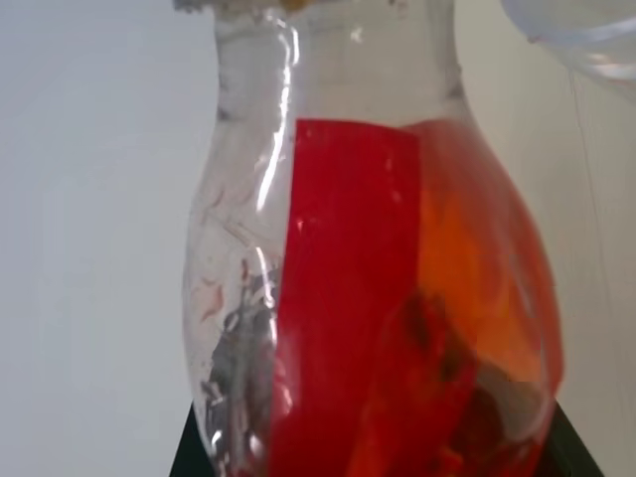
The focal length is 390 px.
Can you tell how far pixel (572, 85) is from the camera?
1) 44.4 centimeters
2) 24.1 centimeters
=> 2
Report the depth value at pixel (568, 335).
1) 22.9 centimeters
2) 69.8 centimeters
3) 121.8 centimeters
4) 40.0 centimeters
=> 1
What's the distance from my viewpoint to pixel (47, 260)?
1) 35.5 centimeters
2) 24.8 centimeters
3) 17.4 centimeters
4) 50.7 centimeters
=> 1
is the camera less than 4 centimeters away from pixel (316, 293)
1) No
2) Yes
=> 1
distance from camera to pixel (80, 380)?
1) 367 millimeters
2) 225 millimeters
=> 1
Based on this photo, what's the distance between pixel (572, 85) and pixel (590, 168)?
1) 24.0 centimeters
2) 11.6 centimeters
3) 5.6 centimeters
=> 3
